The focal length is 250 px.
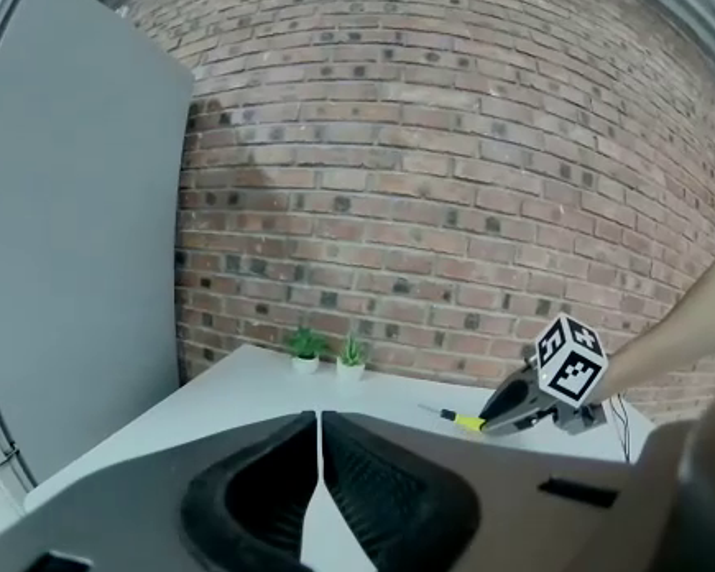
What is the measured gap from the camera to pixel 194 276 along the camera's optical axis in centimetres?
61.8

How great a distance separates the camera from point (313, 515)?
0.725 ft

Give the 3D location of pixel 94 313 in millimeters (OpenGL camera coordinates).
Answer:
(-496, -49, -312)

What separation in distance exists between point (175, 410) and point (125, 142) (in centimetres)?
53.7

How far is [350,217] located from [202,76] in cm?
63.8

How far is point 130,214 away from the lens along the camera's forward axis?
1.245 feet

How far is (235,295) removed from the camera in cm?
61.9

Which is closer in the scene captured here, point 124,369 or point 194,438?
point 194,438

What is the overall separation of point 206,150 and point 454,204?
663 mm

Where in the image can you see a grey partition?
(64, 235)

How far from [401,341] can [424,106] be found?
572 millimetres

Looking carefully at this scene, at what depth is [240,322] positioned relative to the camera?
63.1cm

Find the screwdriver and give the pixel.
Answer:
(461,418)

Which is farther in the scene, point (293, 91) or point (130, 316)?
point (293, 91)

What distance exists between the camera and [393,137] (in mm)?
540

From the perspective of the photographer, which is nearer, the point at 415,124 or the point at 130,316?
the point at 130,316

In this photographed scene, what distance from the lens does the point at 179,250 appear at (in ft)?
2.00

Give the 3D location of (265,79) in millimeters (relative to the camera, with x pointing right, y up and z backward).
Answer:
(-222, 558, -523)

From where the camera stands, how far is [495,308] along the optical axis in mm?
588
